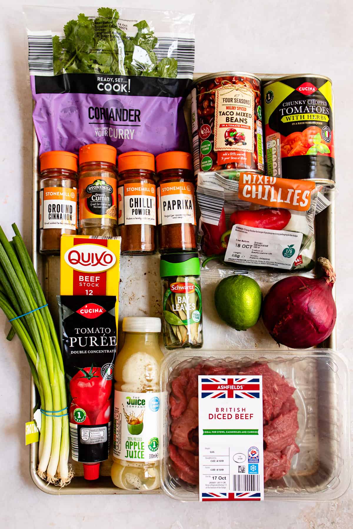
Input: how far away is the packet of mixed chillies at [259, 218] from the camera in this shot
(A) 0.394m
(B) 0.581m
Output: B
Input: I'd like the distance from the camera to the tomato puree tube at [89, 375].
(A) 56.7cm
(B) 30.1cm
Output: A
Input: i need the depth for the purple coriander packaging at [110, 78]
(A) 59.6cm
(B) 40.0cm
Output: A
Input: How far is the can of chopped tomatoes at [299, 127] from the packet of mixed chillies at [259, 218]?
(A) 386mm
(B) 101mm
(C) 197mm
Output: B
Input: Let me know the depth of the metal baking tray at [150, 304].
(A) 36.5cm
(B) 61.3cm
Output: B
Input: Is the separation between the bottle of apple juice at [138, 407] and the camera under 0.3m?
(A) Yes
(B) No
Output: B
